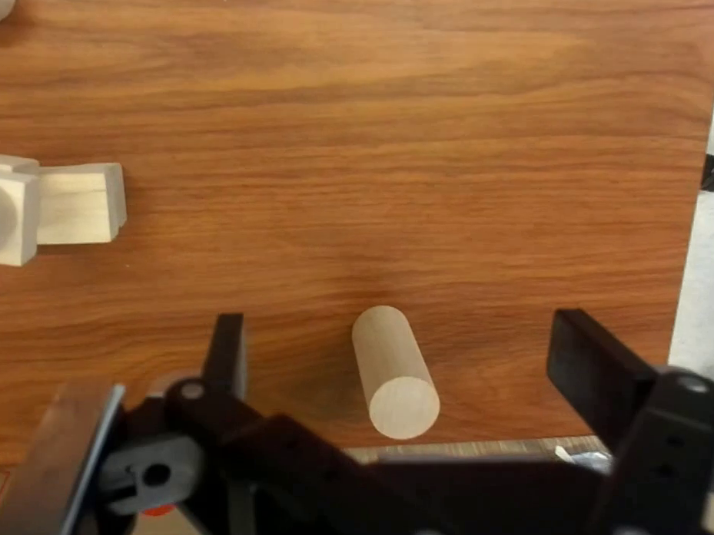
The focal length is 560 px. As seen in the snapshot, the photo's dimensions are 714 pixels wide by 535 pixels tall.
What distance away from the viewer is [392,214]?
290 millimetres

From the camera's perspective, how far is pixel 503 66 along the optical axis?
277mm

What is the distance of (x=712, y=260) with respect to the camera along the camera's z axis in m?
1.285

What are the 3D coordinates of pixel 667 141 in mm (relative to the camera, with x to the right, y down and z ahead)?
(156, -64, 302)

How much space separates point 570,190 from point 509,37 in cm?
8.4

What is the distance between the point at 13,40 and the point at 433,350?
256 mm

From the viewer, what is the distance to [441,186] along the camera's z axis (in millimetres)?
290

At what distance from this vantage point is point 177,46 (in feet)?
0.827

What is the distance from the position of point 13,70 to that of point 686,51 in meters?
0.318

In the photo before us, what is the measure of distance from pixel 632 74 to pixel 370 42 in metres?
0.130

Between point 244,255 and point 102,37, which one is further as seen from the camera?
point 244,255

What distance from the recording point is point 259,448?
88 mm

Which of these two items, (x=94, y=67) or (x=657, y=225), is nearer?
(x=94, y=67)

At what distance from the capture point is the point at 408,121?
0.278 meters

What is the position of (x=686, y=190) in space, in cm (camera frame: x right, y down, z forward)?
(17.1, -4.0, 31.2)

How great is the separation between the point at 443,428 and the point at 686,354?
4.118 feet

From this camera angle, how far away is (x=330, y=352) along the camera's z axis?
12.11 inches

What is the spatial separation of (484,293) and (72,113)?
0.741 feet

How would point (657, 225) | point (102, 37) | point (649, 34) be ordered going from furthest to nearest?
1. point (657, 225)
2. point (649, 34)
3. point (102, 37)

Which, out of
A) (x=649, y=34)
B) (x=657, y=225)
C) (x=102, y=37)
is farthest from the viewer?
(x=657, y=225)

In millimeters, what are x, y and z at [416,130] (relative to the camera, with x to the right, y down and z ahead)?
(28, -67, 280)

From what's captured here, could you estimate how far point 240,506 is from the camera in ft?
0.310

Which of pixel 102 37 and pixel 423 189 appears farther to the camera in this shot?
pixel 423 189
